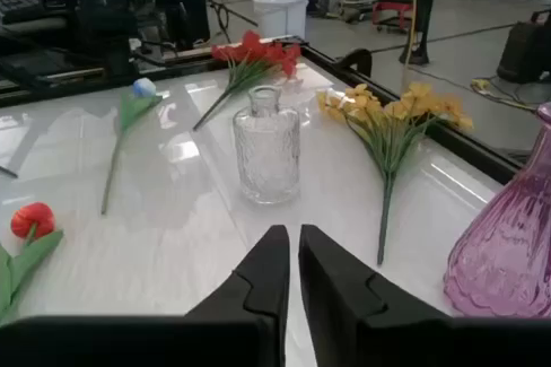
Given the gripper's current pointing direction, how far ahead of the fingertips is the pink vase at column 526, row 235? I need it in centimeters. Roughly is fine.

Something like 9 cm.

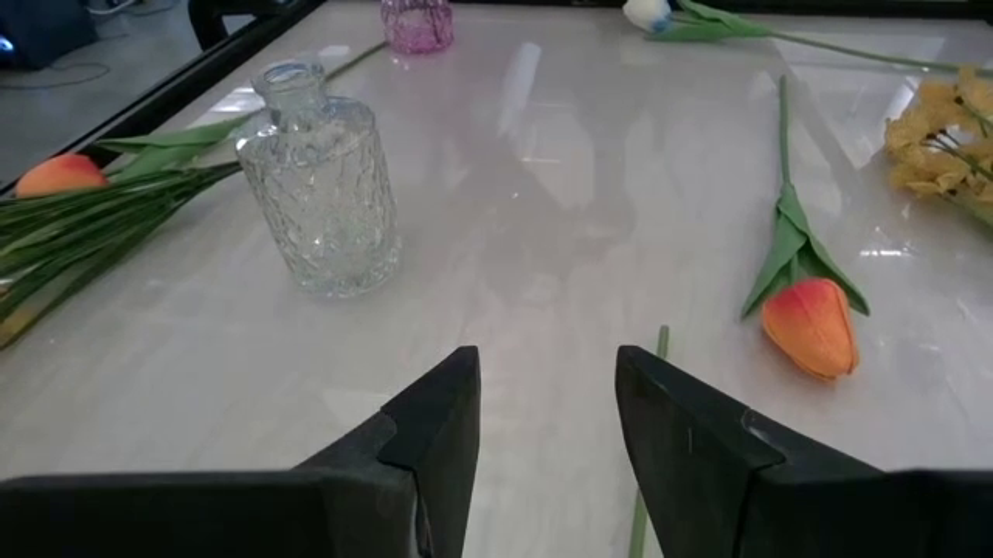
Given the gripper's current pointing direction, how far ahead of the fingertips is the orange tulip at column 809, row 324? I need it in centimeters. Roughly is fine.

Something like 10 cm.

